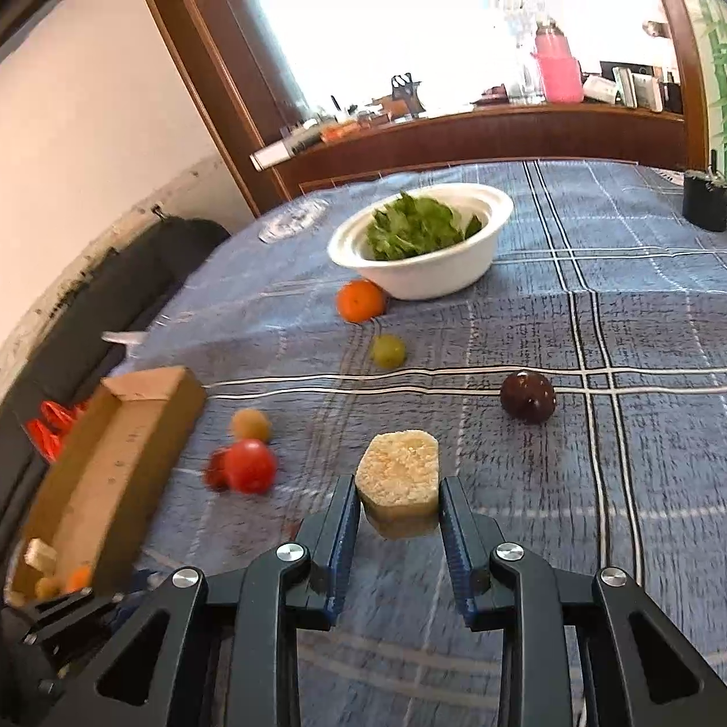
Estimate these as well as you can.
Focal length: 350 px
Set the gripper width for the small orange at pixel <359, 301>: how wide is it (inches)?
1.4 inches
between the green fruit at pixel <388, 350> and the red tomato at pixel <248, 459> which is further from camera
the green fruit
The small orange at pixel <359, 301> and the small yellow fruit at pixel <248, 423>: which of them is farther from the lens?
the small orange
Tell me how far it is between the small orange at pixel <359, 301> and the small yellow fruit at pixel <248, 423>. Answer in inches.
4.6 inches
